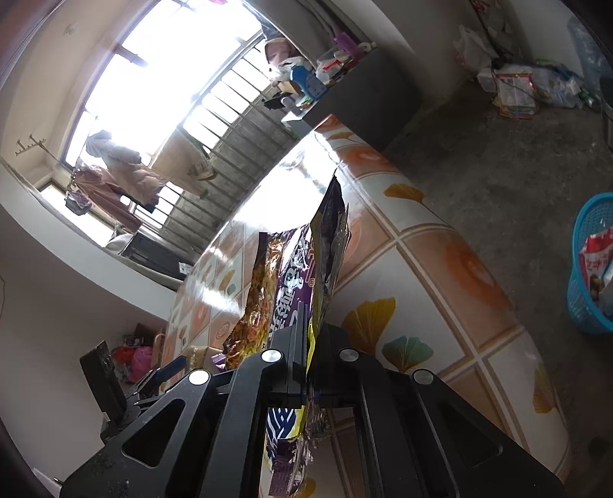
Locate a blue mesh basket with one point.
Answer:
(591, 268)

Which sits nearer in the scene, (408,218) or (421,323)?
(421,323)

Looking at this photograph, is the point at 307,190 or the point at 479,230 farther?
the point at 479,230

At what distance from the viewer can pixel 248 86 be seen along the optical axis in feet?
5.70

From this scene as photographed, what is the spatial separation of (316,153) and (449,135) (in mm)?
782

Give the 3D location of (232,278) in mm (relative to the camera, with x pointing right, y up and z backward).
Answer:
(-126, -39, -345)

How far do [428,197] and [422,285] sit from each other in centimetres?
72.7

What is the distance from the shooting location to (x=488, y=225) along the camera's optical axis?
0.53m

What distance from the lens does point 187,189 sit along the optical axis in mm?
2045

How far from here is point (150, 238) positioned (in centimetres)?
174.1

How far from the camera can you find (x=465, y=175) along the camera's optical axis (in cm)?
65.5

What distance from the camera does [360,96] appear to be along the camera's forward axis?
871 mm

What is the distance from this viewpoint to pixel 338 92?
83.1 centimetres

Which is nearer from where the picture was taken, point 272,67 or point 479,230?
point 479,230

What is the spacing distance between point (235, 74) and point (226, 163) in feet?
3.02

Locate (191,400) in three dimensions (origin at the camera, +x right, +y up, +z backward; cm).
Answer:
(-3.8, -4.5, -5.4)

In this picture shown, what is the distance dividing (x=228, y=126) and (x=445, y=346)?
2.40 metres

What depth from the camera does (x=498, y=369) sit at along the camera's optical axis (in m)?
0.08
